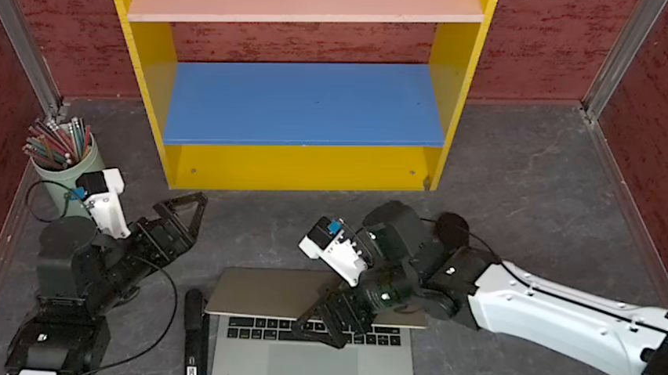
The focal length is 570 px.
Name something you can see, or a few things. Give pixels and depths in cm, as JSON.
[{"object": "coloured pencils bundle", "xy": [59, 144], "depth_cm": 98.5}]
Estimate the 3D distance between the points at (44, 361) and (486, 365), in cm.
64.4
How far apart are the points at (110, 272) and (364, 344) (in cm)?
43.1
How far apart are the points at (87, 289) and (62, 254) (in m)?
0.052
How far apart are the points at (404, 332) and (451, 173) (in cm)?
35.7
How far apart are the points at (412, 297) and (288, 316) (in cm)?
19.4
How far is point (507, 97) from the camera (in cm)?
126.2
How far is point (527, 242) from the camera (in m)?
1.027
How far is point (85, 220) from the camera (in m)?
0.601
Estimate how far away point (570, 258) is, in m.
1.001
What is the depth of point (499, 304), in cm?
57.3
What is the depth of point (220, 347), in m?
0.892
